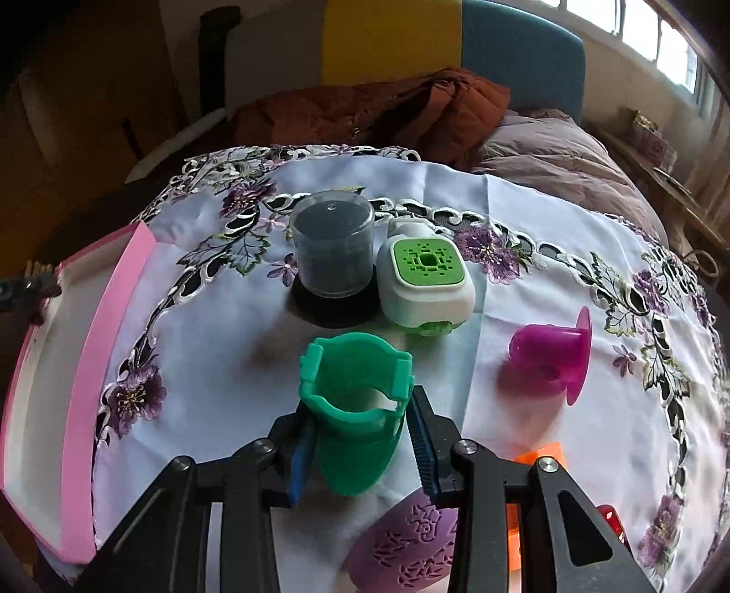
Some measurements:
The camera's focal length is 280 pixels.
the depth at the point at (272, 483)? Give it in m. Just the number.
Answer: 0.062
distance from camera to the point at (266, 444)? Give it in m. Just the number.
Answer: 0.075
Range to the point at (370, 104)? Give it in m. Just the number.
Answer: 0.425
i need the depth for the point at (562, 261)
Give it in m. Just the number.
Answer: 0.191
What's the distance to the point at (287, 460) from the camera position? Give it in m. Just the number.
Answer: 0.071
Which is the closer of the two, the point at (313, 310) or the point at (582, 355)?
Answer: point at (582, 355)
